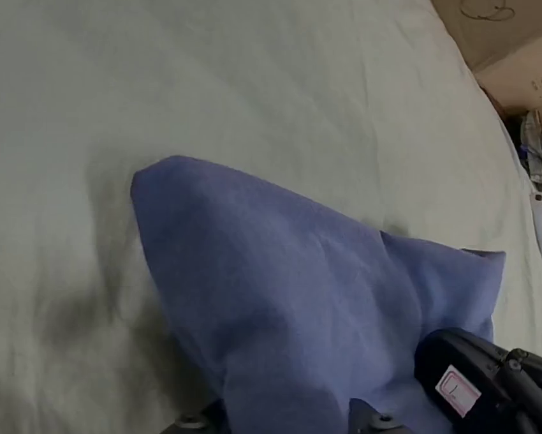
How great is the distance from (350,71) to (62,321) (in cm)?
27.0

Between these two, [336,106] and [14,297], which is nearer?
[14,297]

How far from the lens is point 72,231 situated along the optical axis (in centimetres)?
11.7

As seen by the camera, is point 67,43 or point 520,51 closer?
point 67,43

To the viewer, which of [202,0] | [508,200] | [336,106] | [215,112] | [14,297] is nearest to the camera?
[14,297]

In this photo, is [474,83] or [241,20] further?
[474,83]

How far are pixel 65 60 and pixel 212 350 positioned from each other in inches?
5.32

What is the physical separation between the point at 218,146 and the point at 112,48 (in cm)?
7.2

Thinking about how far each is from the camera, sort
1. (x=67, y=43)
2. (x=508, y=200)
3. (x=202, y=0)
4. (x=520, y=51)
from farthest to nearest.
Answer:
(x=520, y=51)
(x=508, y=200)
(x=202, y=0)
(x=67, y=43)

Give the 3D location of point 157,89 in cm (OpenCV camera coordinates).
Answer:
(-5.4, -6.0, 16.0)

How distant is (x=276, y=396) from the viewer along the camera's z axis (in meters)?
0.091

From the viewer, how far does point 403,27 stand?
435 mm

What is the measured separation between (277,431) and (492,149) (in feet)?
1.901

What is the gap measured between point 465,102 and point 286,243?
1.696 feet

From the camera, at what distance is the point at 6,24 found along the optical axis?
12.1 centimetres

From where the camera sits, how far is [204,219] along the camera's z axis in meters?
0.116

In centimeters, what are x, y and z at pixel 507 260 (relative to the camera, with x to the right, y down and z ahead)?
(29.2, 4.9, 38.3)

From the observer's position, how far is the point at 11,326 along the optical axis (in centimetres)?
9.3

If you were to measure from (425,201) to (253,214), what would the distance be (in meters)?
0.211

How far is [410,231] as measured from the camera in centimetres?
25.2

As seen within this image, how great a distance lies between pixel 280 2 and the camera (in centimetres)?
25.7

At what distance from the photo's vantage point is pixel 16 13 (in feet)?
0.411

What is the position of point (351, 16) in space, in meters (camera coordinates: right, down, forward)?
(0.078, -0.206, 0.331)
